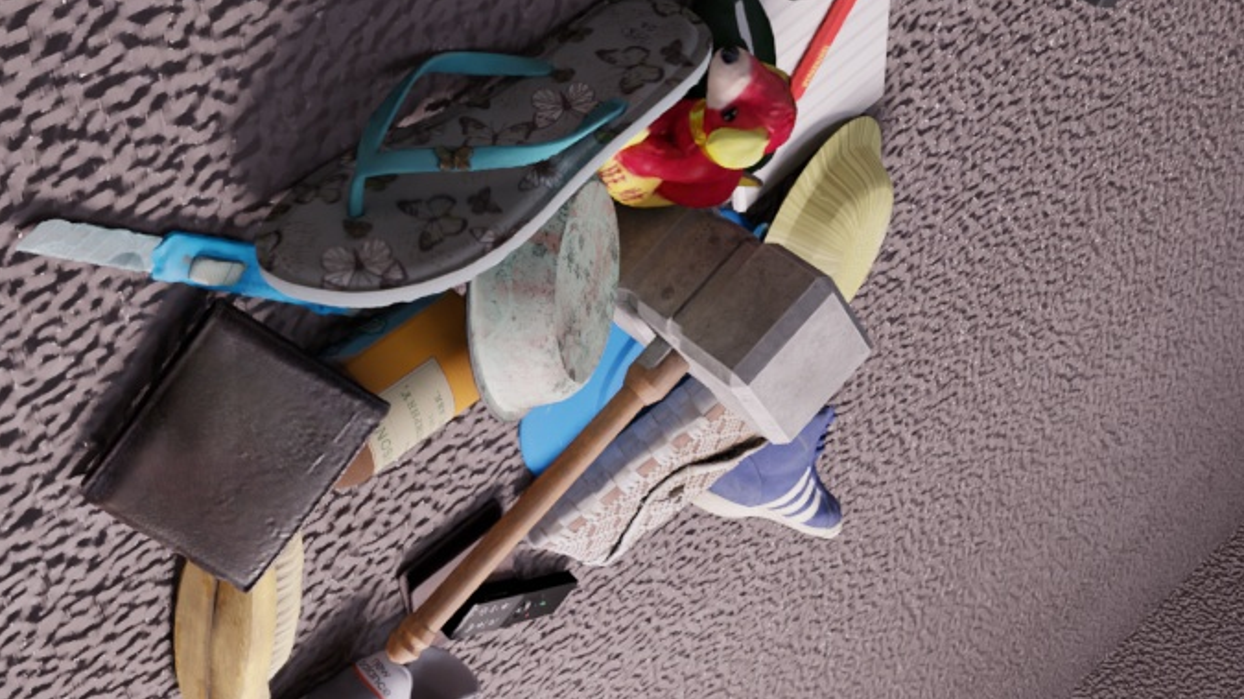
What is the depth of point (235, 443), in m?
0.798
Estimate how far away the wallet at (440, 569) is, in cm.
114.3
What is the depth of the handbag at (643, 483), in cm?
116.6
